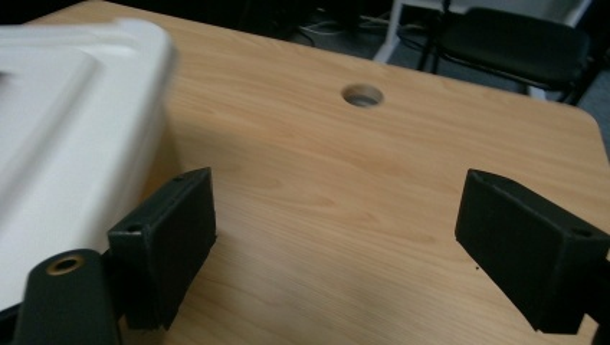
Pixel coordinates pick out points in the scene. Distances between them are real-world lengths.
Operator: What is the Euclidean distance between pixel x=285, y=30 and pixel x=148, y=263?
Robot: 198 cm
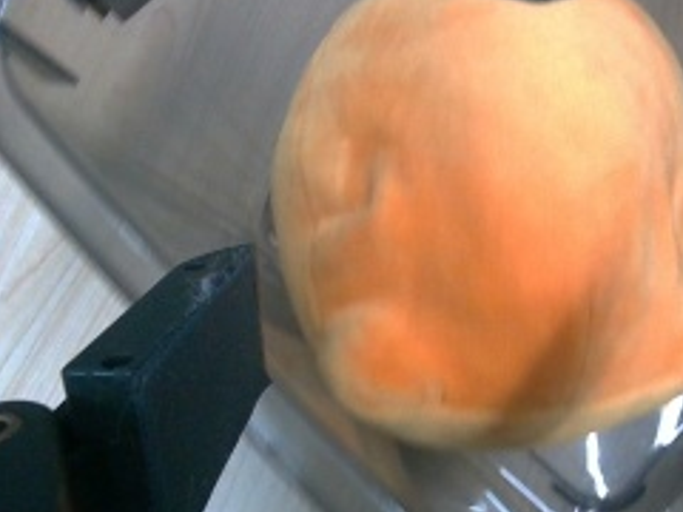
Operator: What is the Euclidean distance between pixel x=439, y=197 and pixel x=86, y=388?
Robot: 9 cm
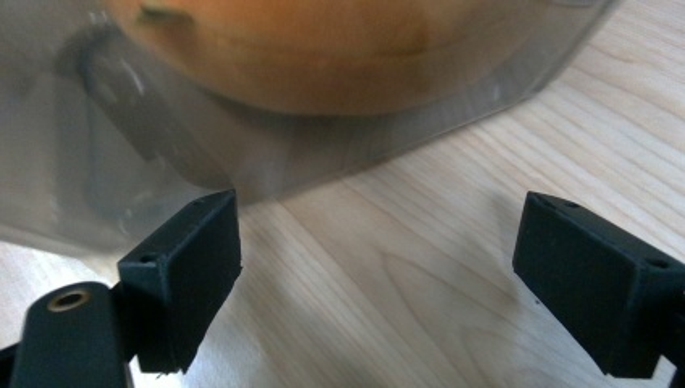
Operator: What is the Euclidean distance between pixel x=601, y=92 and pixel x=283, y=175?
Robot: 12 cm
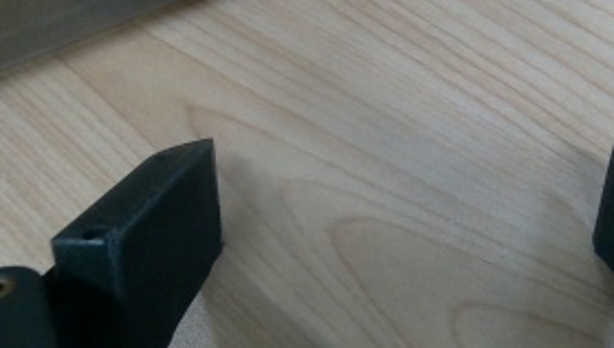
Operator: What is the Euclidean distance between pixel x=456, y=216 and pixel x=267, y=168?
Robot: 4 cm
